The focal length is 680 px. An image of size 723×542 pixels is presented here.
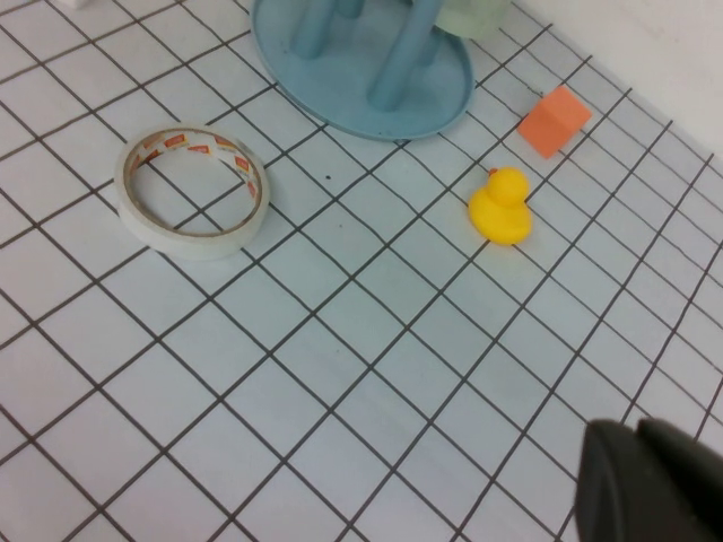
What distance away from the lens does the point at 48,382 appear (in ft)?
1.157

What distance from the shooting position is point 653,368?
1.665 feet

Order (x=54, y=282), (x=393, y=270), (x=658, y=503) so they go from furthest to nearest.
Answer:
(x=393, y=270)
(x=54, y=282)
(x=658, y=503)

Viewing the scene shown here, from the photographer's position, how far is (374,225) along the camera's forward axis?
47.9 centimetres

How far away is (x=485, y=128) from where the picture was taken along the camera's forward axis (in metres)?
0.575

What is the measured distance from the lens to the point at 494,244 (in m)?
0.511

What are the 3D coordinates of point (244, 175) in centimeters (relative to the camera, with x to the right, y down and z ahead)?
(-7.1, -6.9, 45.0)

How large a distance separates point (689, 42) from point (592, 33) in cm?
8.9

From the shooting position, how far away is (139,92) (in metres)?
0.461

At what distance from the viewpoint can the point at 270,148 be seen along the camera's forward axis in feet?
1.570

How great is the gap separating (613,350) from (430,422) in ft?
0.556

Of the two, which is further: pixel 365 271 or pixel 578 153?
pixel 578 153

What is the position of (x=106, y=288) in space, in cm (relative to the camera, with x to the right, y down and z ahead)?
(-13.9, 0.5, 38.7)

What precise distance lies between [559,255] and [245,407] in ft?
0.918

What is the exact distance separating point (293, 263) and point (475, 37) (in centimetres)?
23.8

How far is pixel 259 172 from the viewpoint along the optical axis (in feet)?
1.442

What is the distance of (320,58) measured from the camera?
1.760 feet

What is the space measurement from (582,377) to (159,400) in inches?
11.28

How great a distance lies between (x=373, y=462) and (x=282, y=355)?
3.21 inches

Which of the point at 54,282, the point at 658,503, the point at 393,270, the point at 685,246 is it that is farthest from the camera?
the point at 685,246

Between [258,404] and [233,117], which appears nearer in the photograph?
[258,404]

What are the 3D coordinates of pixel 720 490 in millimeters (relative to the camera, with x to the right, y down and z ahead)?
(47, 27, 88)

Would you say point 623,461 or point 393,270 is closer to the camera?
point 623,461
